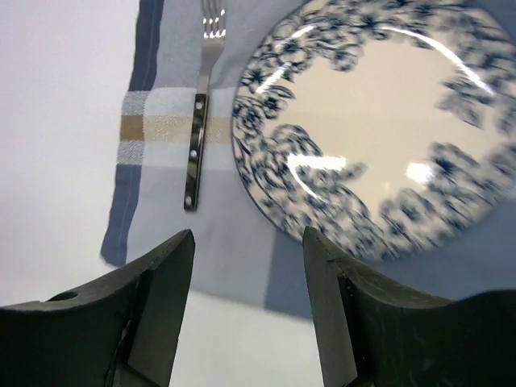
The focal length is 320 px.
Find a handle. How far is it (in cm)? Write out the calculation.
Position in the image: (201, 102)
Opposite edges: (189, 211), (202, 94)
Size in the image = √((202 - 189)² + (211 - 94)²) = 118 px
Actual size ≈ 11.3 cm
Distance from the camera = focal length · actual size / size in the image = 320 · 11.3 / 118 = 30.6 cm
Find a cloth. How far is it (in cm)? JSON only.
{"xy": [247, 262], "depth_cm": 29.2}
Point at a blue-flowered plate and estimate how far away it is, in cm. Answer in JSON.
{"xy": [375, 105], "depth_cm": 25.5}
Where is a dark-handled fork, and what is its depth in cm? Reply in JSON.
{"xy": [215, 30], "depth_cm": 30.4}
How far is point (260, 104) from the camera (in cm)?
28.2
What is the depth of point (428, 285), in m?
0.245
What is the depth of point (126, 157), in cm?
33.6
